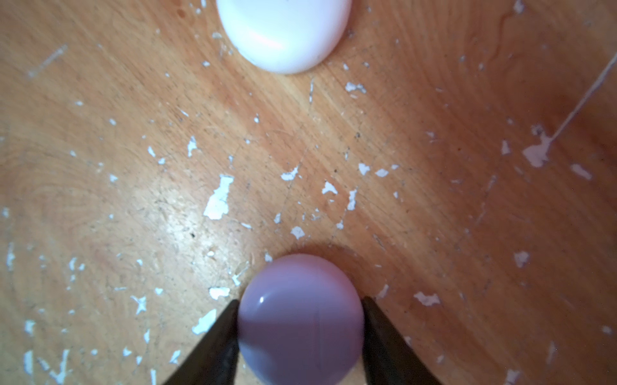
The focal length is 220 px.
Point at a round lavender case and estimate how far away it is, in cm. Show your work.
Pixel: (300, 316)
Opposite edges: (237, 319), (363, 319)
Apparent size = 363 - 237 = 126 px
Physical size ~ 4.6 cm
Depth = focal length * physical size / apparent size = 220 * 4.6 / 126 = 8.0 cm
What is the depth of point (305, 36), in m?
0.075
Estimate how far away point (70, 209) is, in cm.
9.7
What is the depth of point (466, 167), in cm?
9.5
